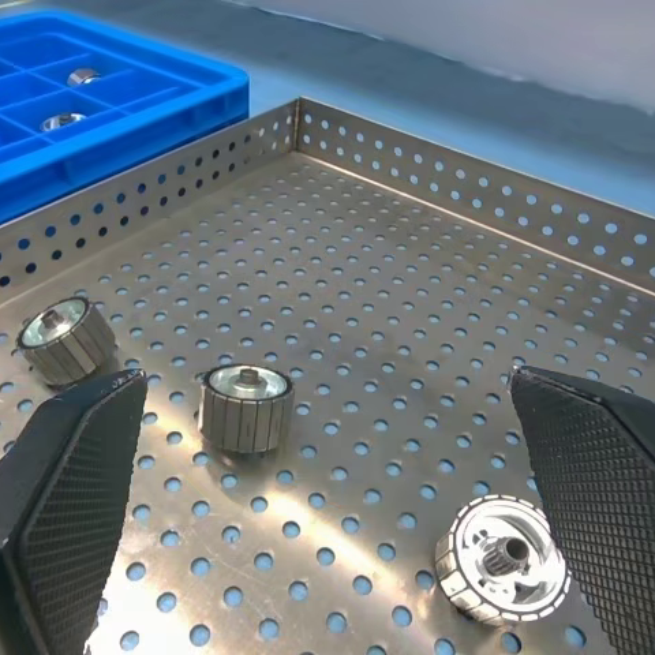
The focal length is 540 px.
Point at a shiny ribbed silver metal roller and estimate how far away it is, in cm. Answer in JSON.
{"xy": [67, 340], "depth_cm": 23.5}
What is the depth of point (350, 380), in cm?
26.2
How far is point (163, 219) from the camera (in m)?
0.362
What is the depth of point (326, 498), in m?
0.215
